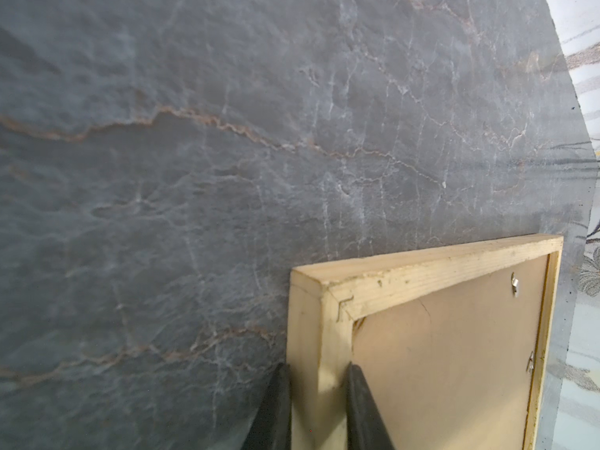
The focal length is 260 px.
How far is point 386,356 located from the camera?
0.384 ft

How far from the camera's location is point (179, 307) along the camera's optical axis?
79mm

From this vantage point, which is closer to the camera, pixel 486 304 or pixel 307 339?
pixel 307 339

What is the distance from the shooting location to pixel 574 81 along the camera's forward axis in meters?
0.346

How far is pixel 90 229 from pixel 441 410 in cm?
19.4

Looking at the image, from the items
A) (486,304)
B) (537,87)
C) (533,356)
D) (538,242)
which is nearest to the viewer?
(486,304)

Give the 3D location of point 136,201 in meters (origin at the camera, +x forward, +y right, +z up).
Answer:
(0.071, -0.041, 0.005)

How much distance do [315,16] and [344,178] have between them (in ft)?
0.180

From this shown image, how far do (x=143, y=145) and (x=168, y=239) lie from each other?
0.023m

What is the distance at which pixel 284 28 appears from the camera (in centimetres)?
8.8

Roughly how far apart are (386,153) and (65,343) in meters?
0.123

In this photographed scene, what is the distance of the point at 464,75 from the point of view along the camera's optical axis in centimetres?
15.4

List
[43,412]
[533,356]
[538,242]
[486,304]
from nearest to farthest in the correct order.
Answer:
[43,412]
[486,304]
[538,242]
[533,356]

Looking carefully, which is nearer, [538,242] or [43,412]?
[43,412]

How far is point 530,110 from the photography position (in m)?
0.228

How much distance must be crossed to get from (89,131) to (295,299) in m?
0.071

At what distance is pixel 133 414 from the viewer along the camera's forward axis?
2.94 inches

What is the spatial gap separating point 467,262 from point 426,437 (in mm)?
99

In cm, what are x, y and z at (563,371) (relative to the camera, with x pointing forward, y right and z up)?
(46.5, 50.7, -26.4)

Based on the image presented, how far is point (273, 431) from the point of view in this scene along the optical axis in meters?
0.066

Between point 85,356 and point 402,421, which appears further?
point 402,421

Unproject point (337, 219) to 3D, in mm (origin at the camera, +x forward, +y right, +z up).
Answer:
(107, 16, 2)

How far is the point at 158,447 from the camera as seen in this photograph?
0.259 feet
